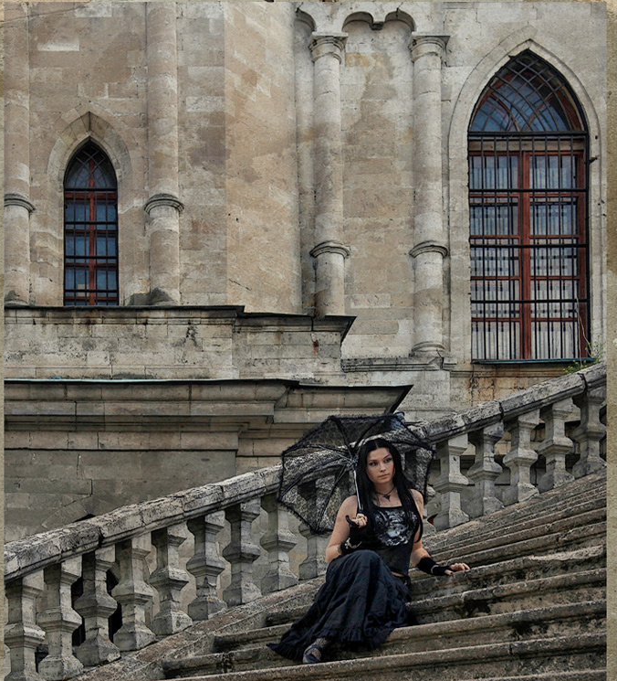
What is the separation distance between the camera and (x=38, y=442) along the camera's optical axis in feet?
33.7

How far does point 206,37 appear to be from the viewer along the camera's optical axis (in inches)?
455

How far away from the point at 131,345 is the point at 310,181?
2092mm

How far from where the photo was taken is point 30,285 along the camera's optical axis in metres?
11.5

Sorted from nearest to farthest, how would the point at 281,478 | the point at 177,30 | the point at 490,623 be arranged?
1. the point at 490,623
2. the point at 281,478
3. the point at 177,30

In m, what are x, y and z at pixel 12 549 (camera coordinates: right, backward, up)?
(-1.32, -7.18, -0.93)

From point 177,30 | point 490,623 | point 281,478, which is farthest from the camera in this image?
point 177,30

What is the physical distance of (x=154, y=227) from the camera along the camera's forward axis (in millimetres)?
11824

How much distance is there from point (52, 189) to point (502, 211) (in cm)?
337

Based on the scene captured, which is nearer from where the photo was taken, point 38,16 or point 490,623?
point 490,623

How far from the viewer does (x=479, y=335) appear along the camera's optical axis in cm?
1214

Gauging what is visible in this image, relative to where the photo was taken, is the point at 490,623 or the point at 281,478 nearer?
the point at 490,623

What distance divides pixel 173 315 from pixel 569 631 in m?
5.22

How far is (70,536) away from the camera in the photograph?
23.7 ft

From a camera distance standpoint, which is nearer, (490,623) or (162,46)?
(490,623)

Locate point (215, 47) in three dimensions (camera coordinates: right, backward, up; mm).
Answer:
(-674, -11709, 2132)

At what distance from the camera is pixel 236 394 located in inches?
411

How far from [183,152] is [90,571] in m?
5.11

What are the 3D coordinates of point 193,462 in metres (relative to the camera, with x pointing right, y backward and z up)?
(-0.75, -10.37, -0.79)

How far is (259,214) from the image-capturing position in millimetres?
11881

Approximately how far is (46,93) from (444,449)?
495cm

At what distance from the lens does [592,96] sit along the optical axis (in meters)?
11.9

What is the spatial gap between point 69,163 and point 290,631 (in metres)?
5.99
